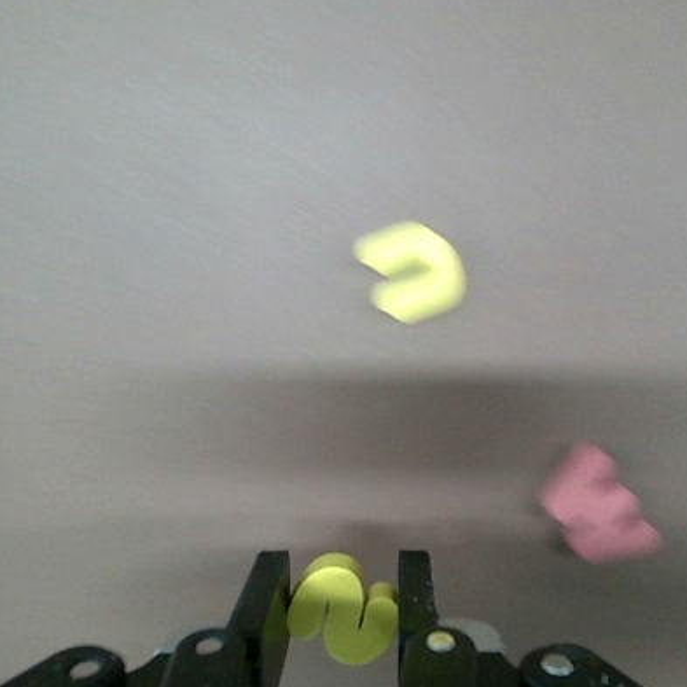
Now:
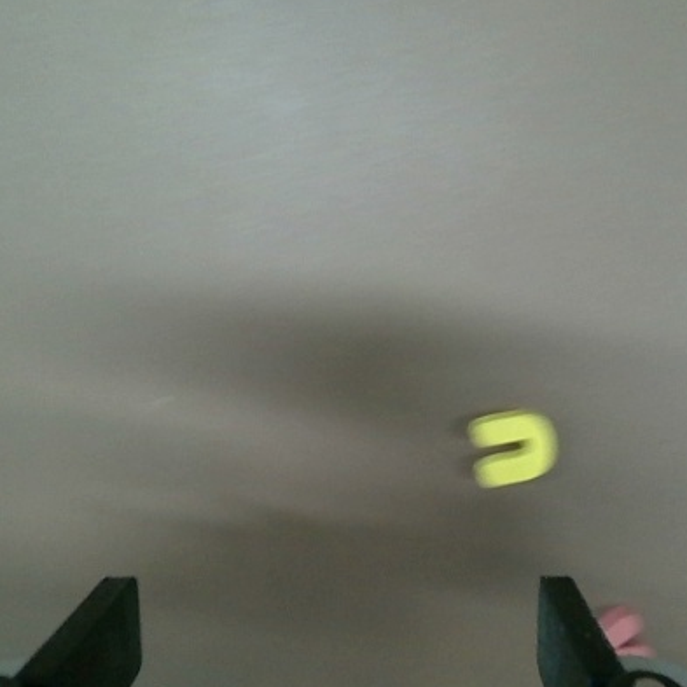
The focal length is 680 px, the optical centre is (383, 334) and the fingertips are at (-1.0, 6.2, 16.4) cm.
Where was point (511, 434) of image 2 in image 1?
[404, 252]
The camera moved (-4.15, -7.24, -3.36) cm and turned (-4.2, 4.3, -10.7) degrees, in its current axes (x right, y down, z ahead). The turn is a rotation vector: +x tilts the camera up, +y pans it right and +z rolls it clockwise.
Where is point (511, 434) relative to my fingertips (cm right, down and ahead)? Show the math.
In image 1: (404, 252)
Lens distortion: small
With the camera's turn undone = (404, 252) rotated by (4.2, -4.3, 10.7) degrees = (373, 202)
Disparity in y = 202 − 434 = -232 px
Pixels from centre = 202 − 334 = -132 px
Depth = (focal length × move down − pixels from centre × move ahead) / disparity = (680 × (-7.24) − (-132) × (-3.36)) / (-232) = (-4923.2 − 443.52) / (-232) = -5366.72 / (-232) = 23.1 cm
Right of the camera = (x − centre x) × depth / focal length = (511 − 383) × 23.1 / 680 = 4.3 cm
Down from the camera = (y − centre y) × depth / focal length = (434 − 334) × 23.1 / 680 = 3.4 cm
From the fingertips = (right, down, depth) − fingertips = (4.3, 3.4, 23.1) − (-1.0, 6.2, 16.4) = (5.3, -2.8, 6.7) cm
Would the fingertips close on that exact spot? no
